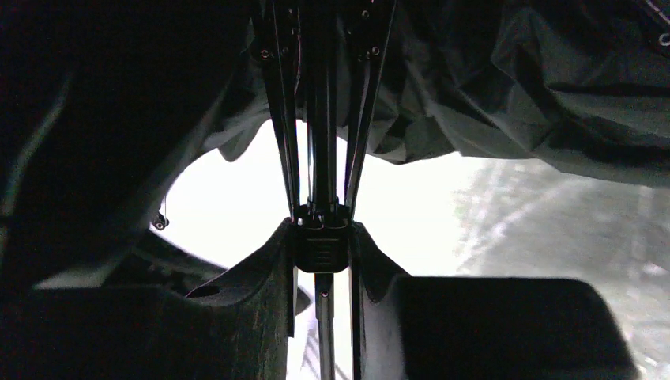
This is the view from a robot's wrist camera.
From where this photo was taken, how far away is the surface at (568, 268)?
0.257 m
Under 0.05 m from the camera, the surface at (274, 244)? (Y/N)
N
